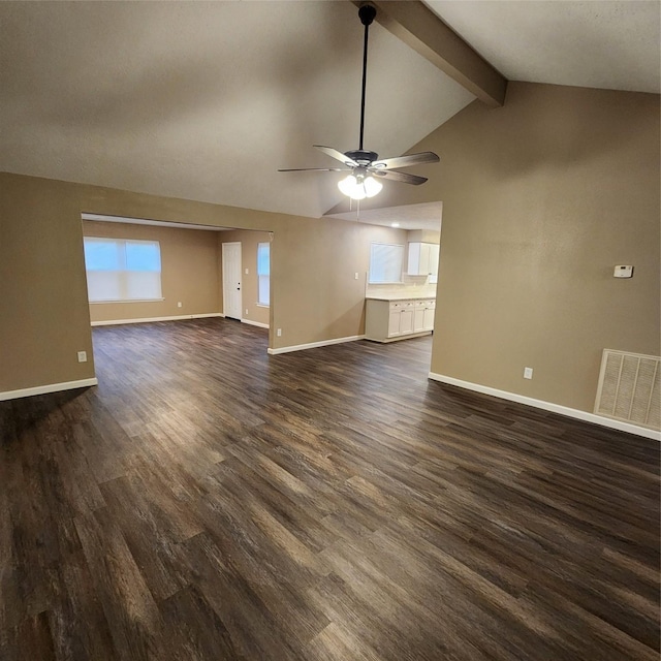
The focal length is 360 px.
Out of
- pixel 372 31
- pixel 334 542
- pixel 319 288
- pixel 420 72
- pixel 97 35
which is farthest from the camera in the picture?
pixel 319 288

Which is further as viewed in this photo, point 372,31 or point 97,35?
point 372,31

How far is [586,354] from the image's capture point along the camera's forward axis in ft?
11.9

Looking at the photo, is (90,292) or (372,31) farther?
(90,292)

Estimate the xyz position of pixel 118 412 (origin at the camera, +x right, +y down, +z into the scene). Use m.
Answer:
(-2.12, 0.82, 3.59)

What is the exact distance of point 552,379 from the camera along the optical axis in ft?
12.8

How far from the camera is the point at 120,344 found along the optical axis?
252 inches

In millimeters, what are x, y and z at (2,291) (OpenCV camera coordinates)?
(-3335, -394, 3650)

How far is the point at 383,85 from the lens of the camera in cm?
368

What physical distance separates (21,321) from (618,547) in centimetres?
536

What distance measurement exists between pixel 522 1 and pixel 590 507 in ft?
10.9

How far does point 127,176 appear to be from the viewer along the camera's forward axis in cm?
399

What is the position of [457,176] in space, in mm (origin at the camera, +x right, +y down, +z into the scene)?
(1545, -1886, 4383)

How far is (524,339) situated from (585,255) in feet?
3.38

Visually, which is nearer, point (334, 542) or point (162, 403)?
point (334, 542)

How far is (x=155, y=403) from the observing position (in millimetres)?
3846

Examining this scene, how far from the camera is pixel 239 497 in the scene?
2.35 m

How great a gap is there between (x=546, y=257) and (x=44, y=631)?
15.3 ft

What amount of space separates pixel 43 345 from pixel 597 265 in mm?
5848

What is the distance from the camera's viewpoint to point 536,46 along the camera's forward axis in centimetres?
288

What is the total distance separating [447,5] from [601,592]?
146 inches

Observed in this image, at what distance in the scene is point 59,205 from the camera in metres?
3.86

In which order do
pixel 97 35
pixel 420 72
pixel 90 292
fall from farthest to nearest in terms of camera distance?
pixel 90 292 → pixel 420 72 → pixel 97 35
